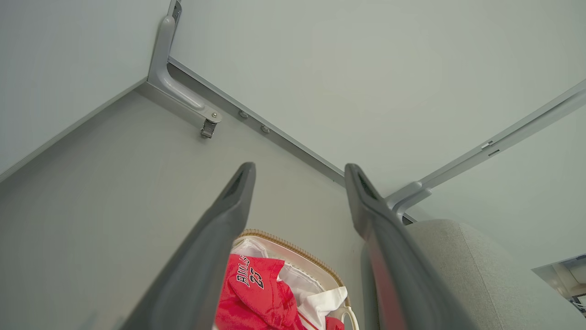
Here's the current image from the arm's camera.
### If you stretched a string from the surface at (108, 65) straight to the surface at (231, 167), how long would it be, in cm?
Straight-line distance, the surface at (108, 65) to the surface at (231, 167): 37.0 centimetres.

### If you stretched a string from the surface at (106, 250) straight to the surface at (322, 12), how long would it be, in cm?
Straight-line distance, the surface at (106, 250) to the surface at (322, 12): 67.6 centimetres.

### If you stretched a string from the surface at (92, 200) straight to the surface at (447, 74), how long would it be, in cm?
Straight-line distance, the surface at (92, 200) to the surface at (447, 74): 87.6 centimetres.

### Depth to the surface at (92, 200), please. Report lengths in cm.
The estimated depth of the surface at (92, 200) from the camera is 42.2 centimetres.

